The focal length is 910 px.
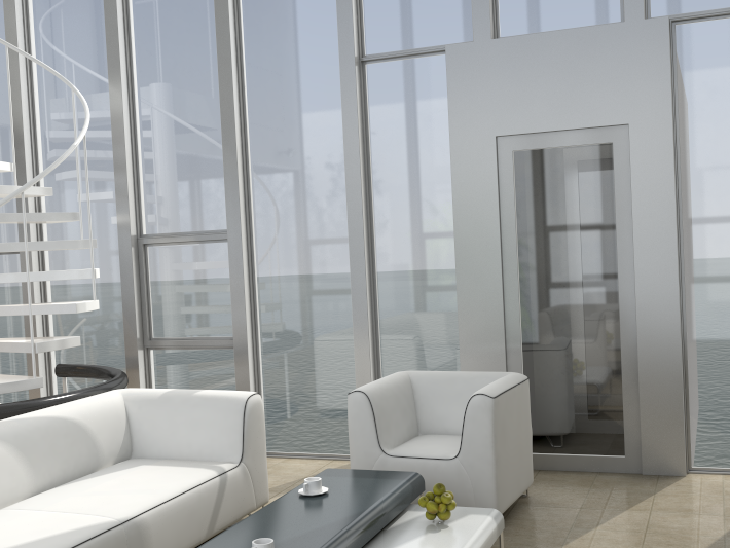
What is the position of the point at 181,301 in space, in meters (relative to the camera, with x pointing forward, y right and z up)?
(6.70, -1.35, -0.20)

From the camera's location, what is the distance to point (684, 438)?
5.36 metres

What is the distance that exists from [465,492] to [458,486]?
5cm

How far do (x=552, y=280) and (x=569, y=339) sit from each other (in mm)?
381

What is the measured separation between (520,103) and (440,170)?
0.68 metres

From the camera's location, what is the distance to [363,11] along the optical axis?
20.0ft

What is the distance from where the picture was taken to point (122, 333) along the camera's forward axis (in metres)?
6.89

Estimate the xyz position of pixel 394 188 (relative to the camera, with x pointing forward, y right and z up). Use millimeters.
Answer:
(6064, 195, 567)

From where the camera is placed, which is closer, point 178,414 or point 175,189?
point 178,414

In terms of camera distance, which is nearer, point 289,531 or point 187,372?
point 289,531

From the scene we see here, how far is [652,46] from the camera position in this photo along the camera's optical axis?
534cm

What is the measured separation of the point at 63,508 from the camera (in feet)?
12.9

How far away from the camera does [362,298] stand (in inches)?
239

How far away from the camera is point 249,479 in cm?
475

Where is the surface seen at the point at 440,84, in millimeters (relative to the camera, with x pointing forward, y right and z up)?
(5921, 490, 1226)

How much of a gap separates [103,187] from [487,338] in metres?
3.16

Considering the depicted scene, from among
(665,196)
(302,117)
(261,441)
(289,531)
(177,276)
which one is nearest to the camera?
(289,531)

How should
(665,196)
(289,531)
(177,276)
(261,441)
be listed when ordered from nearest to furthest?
(289,531), (261,441), (665,196), (177,276)

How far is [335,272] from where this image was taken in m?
6.24

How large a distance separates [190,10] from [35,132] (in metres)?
1.61

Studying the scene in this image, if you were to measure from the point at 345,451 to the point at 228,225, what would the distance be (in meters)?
1.77

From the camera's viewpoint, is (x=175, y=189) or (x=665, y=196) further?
(x=175, y=189)

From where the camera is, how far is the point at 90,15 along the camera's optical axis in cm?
687
